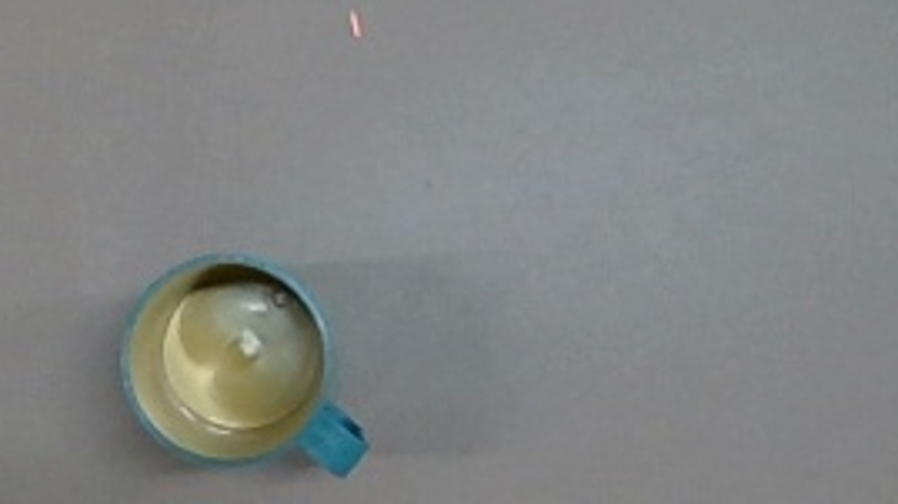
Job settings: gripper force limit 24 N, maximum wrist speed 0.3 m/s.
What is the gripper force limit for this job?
The gripper force limit is 24 N.
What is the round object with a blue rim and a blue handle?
A mug
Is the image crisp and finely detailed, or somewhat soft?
The image is somewhat soft and lacks fine detail.
Measured side to side, is the cup at x=242, y=368 larger than 7 inches? Yes or no?
no
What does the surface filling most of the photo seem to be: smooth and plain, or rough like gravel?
It seems to be a smooth, plain grey material.
